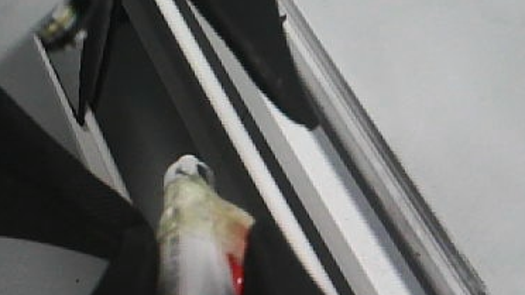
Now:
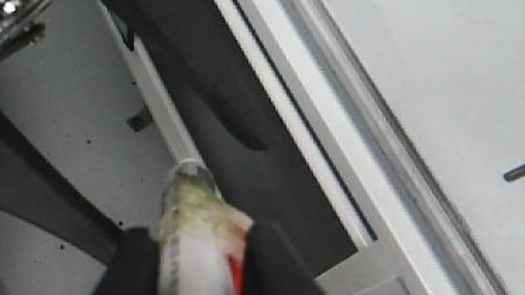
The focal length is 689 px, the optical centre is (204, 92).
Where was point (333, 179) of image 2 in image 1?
[309, 247]
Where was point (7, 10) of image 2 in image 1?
moved
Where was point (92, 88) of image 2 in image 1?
hidden
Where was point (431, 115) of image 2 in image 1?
[441, 146]
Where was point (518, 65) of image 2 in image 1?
out of view
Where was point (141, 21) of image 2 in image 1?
moved
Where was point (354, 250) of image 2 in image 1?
out of view
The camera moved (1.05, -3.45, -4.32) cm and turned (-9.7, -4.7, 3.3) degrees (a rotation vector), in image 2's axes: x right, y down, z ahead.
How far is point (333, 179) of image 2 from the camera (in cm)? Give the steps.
Match in image 1: (309, 247)
Lens distortion: small
Corrected for the turn = (309, 247) rotated by (9.7, 4.7, -3.3) degrees = (370, 122)
Disparity in y = 122 - 179 = -57 px
Pixels from centre = 122 - 92 = 30 px
Depth = (focal length * move down - pixels from centre * move ahead) / disparity = (689 * (-3.45) - 30 * (-4.32)) / (-57) = (-2377.05 - (-129.6)) / (-57) = -2247.45 / (-57) = 39.4 cm
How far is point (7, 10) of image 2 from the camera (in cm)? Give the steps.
Match in image 1: it moved, so can't triangulate
Depth by eye ≈ 17.2 cm
